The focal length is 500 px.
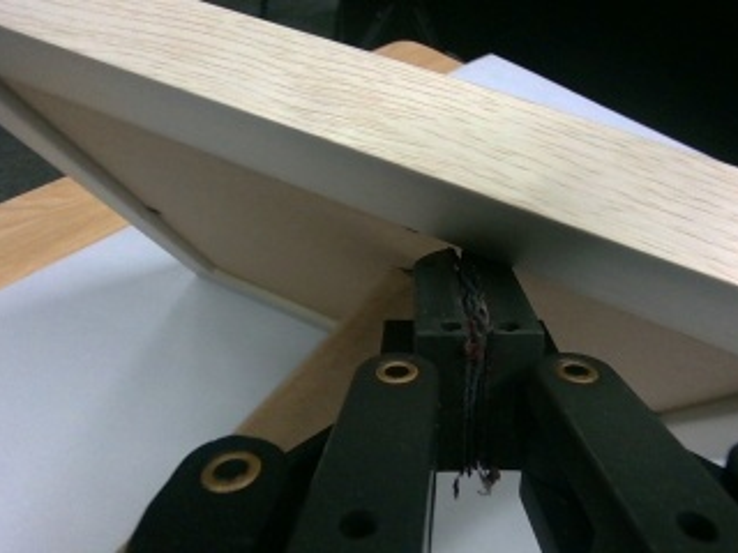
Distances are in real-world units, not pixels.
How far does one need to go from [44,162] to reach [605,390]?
154.4 cm

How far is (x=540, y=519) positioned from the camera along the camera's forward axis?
7.1 centimetres

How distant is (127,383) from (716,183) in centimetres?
25.6

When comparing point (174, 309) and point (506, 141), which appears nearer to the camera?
point (506, 141)

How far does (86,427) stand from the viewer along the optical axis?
23.9 centimetres

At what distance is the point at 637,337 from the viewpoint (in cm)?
14.1

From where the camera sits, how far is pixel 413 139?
0.284ft

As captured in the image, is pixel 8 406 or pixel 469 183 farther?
pixel 8 406

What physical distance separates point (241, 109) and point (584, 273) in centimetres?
7.6

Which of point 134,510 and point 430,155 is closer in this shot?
point 430,155

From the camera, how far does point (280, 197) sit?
0.17 m

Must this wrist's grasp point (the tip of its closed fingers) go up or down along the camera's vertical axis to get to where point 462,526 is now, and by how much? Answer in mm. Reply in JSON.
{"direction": "down", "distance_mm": 95}

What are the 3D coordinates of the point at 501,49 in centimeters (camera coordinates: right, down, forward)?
(33.2, -56.8, 122.4)

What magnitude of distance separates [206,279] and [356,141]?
233 millimetres

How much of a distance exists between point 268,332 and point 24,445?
4.57 inches

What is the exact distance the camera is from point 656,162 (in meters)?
0.09

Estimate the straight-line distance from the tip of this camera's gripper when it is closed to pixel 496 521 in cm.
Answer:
13.3

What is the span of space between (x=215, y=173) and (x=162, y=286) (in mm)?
147

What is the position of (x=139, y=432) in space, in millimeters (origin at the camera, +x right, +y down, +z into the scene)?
(-105, 72, 239)

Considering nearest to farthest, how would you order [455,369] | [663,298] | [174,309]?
1. [455,369]
2. [663,298]
3. [174,309]

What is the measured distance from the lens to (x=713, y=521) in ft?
0.15

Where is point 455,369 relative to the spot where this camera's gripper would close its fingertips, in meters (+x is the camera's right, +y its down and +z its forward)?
(-0.005, 0.007, -0.033)

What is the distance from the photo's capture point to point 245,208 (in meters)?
0.19

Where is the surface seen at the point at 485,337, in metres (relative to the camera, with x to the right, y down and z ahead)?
(0.018, 0.010, 0.077)

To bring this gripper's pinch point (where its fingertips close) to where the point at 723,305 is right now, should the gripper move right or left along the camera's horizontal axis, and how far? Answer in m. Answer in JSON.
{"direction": "right", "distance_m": 0.052}

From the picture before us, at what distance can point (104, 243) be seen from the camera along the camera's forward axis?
12.44 inches

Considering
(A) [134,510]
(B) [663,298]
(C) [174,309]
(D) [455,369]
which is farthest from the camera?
(C) [174,309]
